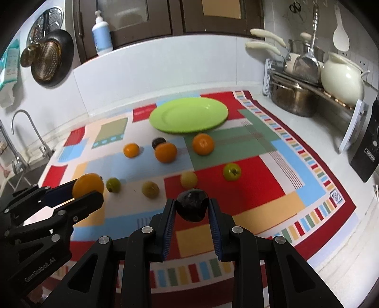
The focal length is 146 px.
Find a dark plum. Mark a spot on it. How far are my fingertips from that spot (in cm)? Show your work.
Where the fingertips would meet: pixel (193, 203), depth ≈ 12.9 cm
Dark plum: pixel (192, 205), depth ≈ 10.7 cm
Forward = object depth - fingertip depth = 10.7 - 12.9 = -2.2 cm
Right of the fingertips ≈ 0.0 cm
Down from the fingertips ≈ -0.5 cm
Straight-line distance = sqrt(forward^2 + right^2 + down^2) = sqrt((-2.2)^2 + 0.0^2 + (-0.5)^2) = 2.3 cm
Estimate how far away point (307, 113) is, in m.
0.371
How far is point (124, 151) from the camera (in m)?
0.286
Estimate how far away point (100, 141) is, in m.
0.373
